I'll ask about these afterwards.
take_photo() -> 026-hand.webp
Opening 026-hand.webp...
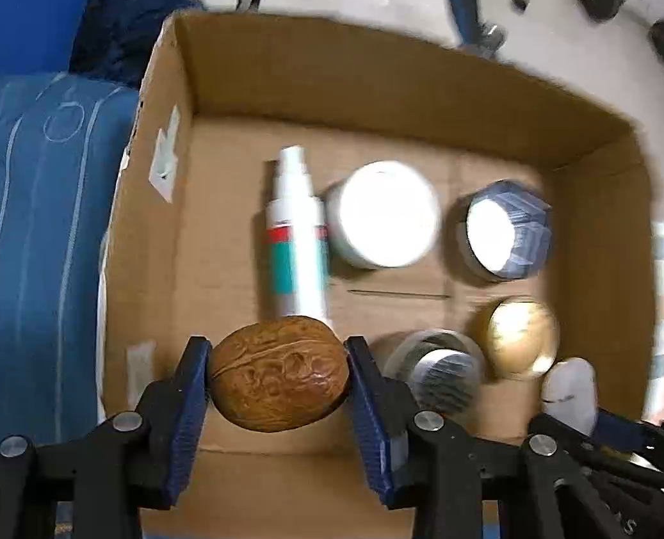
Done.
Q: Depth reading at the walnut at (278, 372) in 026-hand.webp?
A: Roughly 10.2cm.
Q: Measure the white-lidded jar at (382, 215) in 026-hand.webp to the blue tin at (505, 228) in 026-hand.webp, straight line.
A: ~9.6cm
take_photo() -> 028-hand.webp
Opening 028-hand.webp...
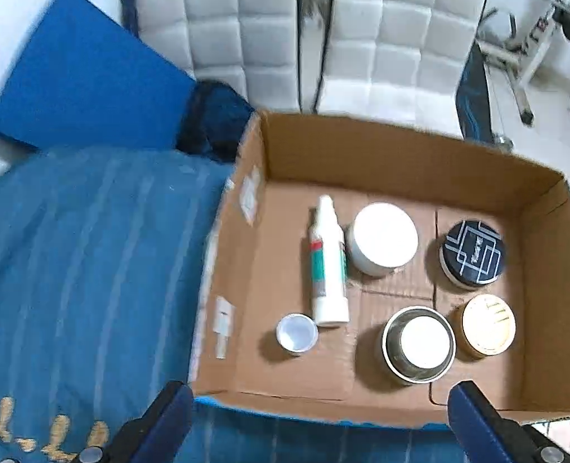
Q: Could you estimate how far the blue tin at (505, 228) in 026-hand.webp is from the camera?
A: 26.4cm from the camera.
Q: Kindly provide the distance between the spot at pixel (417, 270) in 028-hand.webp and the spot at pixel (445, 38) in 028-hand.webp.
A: They're about 75.4cm apart.
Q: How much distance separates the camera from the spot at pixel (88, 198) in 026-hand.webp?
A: Roughly 23.5cm from the viewpoint.
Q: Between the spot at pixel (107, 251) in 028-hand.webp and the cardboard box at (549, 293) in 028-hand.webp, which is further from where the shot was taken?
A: The spot at pixel (107, 251) in 028-hand.webp is further away.
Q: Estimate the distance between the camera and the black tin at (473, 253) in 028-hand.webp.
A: Around 32.6cm.
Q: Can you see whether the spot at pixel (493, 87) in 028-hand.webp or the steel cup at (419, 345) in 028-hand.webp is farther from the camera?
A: Probably the spot at pixel (493, 87) in 028-hand.webp.
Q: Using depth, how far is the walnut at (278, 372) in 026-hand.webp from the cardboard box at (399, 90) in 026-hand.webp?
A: Estimated: 20.5cm.
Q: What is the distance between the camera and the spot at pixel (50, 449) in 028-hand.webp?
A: The spot at pixel (50, 449) in 028-hand.webp sits about 28.7cm away.
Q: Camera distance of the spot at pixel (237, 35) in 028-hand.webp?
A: 74.2cm, roughly.
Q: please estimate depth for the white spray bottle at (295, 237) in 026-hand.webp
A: Roughly 24.2cm from the viewpoint.
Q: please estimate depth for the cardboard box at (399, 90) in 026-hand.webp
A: Around 23.5cm.
